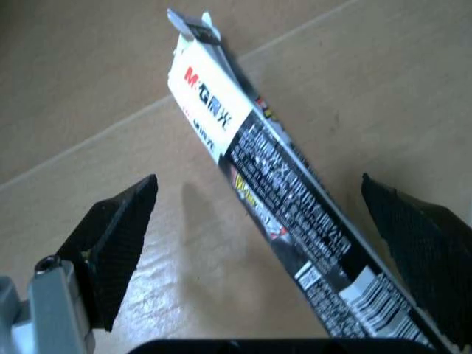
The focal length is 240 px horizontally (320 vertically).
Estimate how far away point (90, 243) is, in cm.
7.2
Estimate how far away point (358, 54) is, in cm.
16.0
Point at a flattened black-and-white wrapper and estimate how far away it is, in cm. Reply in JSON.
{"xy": [279, 200], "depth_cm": 10.6}
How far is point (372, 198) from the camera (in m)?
0.11
